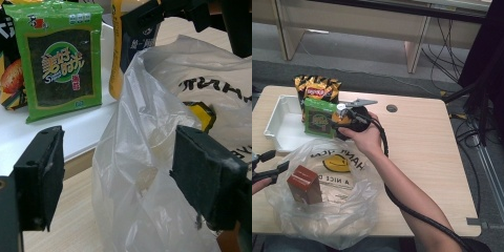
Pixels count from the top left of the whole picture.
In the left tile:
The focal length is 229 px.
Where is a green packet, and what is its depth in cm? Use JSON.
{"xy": [57, 60], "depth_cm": 28.2}
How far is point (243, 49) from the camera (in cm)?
24.2
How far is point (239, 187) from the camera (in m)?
0.071
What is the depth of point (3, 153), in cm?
27.3
